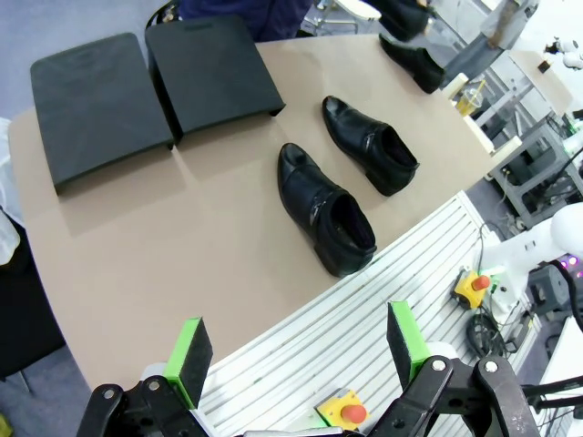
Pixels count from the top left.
> Tell me the distance from the viewpoint to the slatted rail @ [364, 319]. Answer in centimetres. No need to be exact. Leave out the unit.
72
> Tell me the distance from the viewpoint to point [425, 226]. Answer in centimetres. No need to be exact. Leave out the unit.
89
> Tell me the distance from the viewpoint to point [347, 284]. Answer in centimetres. No need to be exact. Leave out the unit.
74
> Tell me the distance from the viewpoint to point [301, 224]. Answer in centimetres. No need to be exact. Leave out the unit.
57
> Tell me the distance from the viewpoint to point [330, 109]. Answer in centimetres. No need to be exact. Leave out the unit.
71
